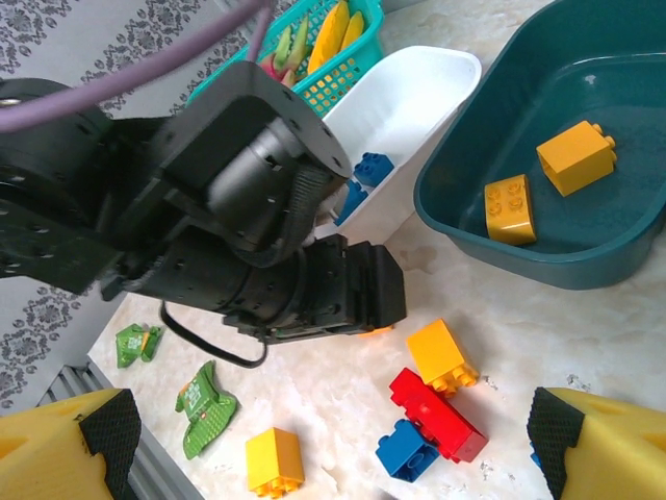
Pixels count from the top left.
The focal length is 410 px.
What's the overall length of the orange-yellow brick located at (444, 369)? Measure in m. Use a full sentence. -> The physical length of the orange-yellow brick located at (444, 369) comes to roughly 0.047 m.
Tell me if the orange-yellow brick located at (444, 369) would slide into a 0.063 m opening without touching the sides. Reply YES or NO. -> YES
From where this photo was taken, how far away is the red lego located at (442, 426)? Measure in m. Use a full sentence. -> In camera coordinates, the red lego located at (442, 426) has a depth of 0.255 m.
Between the orange lego located at (579, 156) and the dark teal plastic tub located at (586, 59), how far is it? Measure in m. Use a full sentence. -> The orange lego located at (579, 156) lies at a distance from the dark teal plastic tub located at (586, 59) of about 0.139 m.
